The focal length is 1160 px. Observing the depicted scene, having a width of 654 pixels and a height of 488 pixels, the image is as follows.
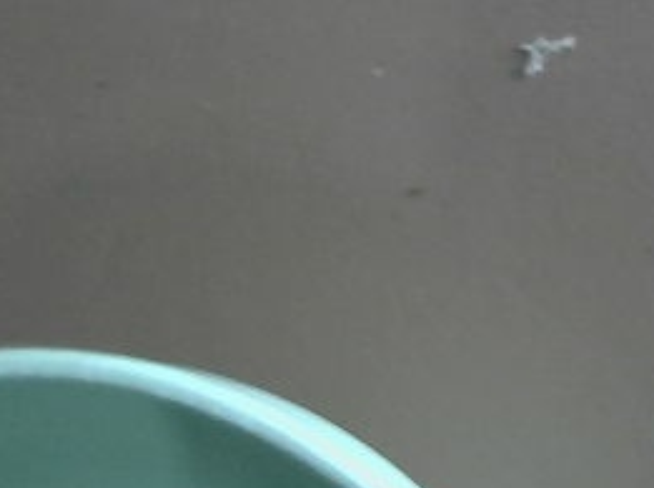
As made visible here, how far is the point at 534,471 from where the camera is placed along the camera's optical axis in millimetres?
183

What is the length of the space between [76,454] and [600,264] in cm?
8.6

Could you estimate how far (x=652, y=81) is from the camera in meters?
0.175

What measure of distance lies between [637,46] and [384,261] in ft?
0.174

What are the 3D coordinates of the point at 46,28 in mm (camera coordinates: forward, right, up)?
(201, -47, 37)

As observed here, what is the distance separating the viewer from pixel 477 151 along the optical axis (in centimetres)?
18.3

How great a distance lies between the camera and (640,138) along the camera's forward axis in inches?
6.94

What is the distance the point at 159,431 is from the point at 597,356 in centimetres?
6.9

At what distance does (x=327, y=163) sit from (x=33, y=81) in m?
0.053

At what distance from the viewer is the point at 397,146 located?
186mm

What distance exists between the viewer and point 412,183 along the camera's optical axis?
0.186m

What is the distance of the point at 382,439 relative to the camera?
189mm

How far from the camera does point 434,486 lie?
187 millimetres

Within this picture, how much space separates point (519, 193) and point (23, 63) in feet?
0.288

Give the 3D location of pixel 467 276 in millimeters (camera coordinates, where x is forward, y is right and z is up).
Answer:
(185, 22, -5)

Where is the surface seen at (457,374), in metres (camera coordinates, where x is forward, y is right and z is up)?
(0.186, 0.021, -0.021)

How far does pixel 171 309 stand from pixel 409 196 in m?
0.044

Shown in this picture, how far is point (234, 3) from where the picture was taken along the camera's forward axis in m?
0.192

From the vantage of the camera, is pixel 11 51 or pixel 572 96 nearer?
pixel 572 96
